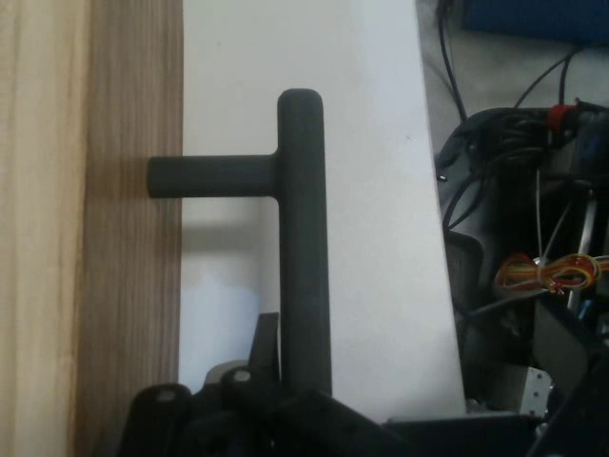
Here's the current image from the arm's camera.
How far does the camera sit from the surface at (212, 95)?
25.9 centimetres
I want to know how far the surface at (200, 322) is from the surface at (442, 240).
10.9 centimetres
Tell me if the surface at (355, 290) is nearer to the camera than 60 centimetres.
Yes
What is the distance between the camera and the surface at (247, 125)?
25.6 centimetres
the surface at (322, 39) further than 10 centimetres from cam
Yes
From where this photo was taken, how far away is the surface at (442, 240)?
24.9 centimetres
